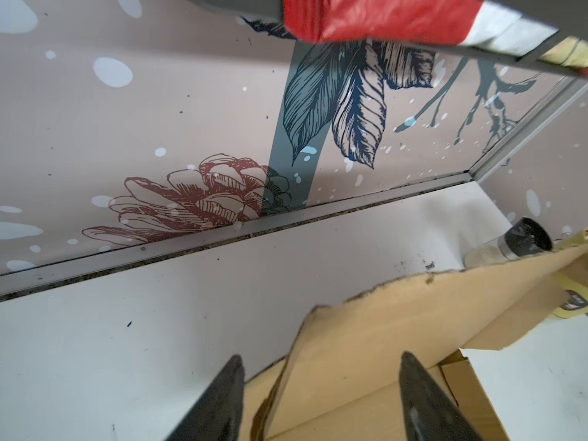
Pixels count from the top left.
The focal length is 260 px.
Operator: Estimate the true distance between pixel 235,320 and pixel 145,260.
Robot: Approximately 142 mm
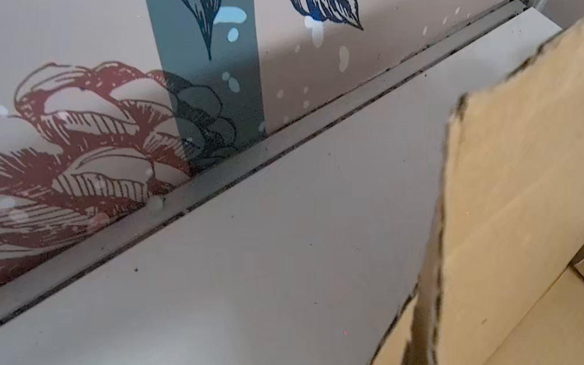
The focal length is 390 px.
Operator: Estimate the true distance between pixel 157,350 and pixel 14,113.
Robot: Approximately 159 mm
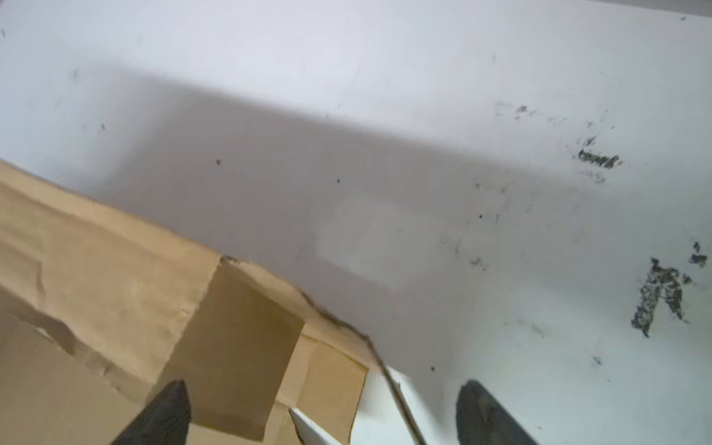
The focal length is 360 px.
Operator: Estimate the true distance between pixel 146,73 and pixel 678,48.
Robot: Approximately 491 mm
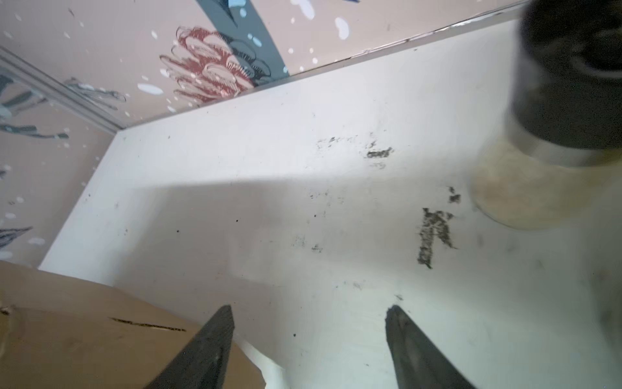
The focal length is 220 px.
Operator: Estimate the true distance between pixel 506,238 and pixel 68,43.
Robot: Approximately 780 mm
